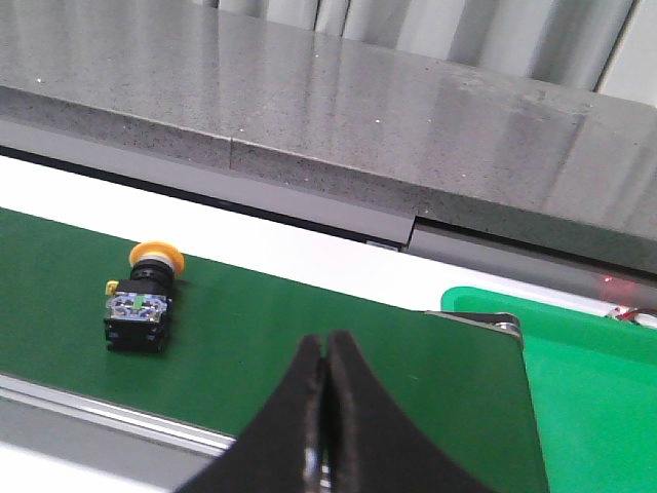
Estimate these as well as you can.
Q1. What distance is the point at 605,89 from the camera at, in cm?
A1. about 106.0 cm

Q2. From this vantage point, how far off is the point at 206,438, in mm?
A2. about 292 mm

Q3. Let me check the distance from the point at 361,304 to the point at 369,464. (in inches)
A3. about 13.5 in

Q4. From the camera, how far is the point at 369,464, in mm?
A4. about 63 mm

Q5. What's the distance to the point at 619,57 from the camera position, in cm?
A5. about 102.4 cm

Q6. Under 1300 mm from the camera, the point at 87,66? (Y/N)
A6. Y

